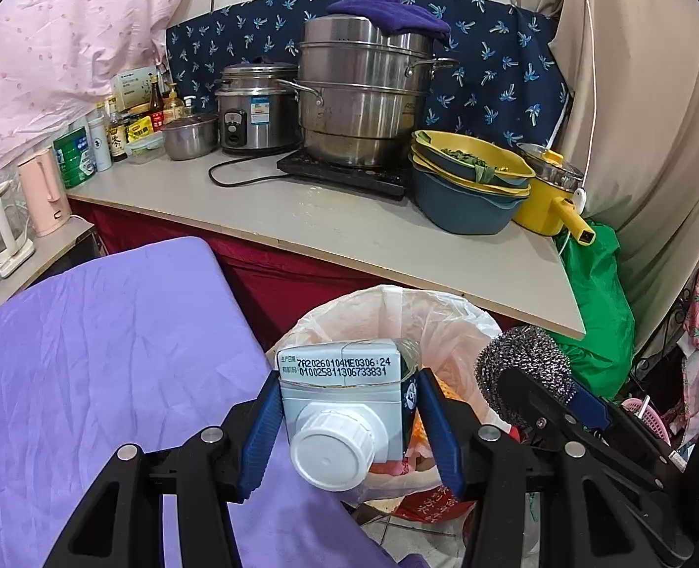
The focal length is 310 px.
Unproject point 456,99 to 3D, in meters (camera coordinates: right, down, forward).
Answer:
(0.311, -0.539, 0.729)

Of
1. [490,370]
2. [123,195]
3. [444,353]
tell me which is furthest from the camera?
[123,195]

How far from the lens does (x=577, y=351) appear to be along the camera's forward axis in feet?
1.458

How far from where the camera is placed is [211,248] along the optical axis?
20.91 inches

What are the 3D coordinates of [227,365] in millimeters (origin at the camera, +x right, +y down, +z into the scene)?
(-137, 90, 313)

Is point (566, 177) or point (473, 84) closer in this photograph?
point (566, 177)

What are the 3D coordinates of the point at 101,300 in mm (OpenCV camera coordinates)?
(-372, 21, 344)

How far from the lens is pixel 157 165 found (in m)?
0.710

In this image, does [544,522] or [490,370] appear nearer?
[544,522]

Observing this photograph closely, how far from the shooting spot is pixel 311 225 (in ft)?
1.583

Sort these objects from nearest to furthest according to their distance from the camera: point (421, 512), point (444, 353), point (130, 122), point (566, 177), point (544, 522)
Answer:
point (544, 522)
point (444, 353)
point (566, 177)
point (421, 512)
point (130, 122)

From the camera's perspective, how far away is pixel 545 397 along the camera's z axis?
11.3cm

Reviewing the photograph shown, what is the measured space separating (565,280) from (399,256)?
316 millimetres

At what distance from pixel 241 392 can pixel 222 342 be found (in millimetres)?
74

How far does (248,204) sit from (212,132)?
16.58 inches

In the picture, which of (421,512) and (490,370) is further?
(421,512)

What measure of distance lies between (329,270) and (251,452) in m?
0.436

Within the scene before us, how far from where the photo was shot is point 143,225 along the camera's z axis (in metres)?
0.583

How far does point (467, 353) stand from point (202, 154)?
0.841 meters

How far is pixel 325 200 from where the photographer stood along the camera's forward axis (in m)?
0.555

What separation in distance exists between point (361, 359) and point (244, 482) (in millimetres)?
54

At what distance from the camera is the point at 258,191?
57.3 cm

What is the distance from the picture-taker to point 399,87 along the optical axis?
1.523 ft
